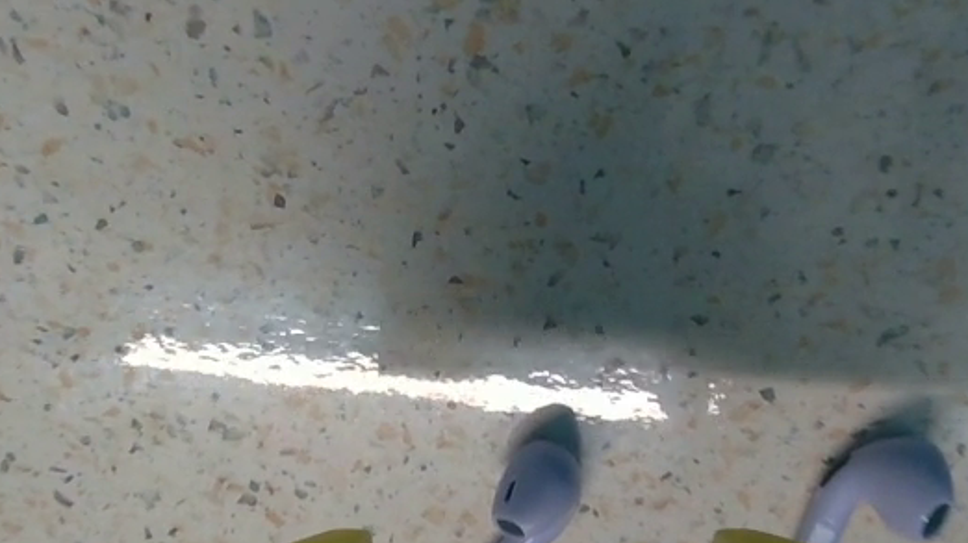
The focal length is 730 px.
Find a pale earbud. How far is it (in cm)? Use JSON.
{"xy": [896, 475], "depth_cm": 11.2}
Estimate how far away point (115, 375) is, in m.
0.124
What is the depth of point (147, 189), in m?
0.113
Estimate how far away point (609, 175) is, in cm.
10.8
